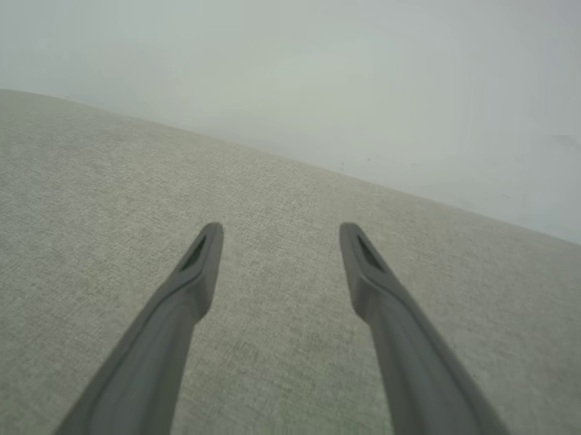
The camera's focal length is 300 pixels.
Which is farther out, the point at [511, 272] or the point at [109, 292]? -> point at [511, 272]
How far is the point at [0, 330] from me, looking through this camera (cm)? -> 12.7
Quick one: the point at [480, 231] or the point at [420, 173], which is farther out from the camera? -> point at [420, 173]
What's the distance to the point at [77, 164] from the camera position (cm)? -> 25.2
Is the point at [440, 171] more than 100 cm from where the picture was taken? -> nope
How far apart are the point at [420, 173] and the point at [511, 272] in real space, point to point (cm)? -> 27.3
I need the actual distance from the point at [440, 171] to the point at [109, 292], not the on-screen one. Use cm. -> 46.5
